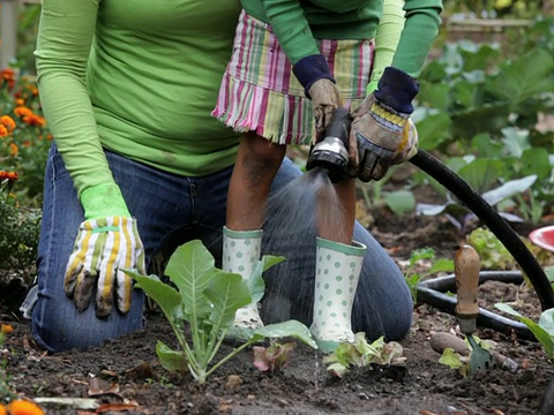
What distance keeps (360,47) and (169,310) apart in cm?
86

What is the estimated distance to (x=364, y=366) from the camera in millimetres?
4451

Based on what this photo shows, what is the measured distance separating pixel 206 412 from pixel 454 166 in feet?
13.6

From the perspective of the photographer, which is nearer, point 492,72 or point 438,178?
point 438,178

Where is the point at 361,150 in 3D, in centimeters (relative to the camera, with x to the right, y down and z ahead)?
(17, -11, 426)

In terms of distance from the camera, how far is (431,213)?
7.78 m

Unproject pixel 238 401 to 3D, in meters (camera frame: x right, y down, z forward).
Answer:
(-0.07, 0.37, 4.05)

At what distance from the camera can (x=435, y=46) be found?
47.4 ft

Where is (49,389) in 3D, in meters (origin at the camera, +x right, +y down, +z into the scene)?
(-0.44, 0.35, 4.09)

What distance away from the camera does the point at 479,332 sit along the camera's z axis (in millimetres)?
5572

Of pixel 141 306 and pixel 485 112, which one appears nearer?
pixel 141 306

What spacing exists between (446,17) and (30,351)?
32.9 ft

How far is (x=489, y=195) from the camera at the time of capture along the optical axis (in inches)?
292

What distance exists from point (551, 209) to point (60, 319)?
4.55 m

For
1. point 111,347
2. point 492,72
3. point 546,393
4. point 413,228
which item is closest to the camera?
point 546,393

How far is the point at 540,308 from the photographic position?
5918 millimetres

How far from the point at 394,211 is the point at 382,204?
0.16m

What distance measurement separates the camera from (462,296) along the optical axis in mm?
4192

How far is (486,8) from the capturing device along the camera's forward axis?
16.5m

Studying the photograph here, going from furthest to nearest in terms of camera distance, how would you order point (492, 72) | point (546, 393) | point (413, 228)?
1. point (492, 72)
2. point (413, 228)
3. point (546, 393)

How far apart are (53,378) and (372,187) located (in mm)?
5413

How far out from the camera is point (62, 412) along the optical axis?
389 cm

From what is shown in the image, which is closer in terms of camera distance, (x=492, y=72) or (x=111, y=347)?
(x=111, y=347)
